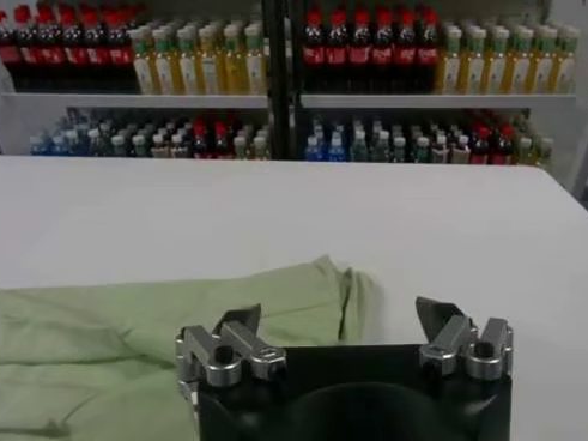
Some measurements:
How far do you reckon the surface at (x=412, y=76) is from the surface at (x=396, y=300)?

~1072 mm.

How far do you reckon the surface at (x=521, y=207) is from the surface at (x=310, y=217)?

~276 mm.

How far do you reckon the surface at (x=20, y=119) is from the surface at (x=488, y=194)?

~1592 mm.

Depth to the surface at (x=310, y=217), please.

~495 mm.

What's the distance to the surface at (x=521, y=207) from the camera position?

~492 mm.

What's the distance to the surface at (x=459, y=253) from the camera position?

~417 mm.

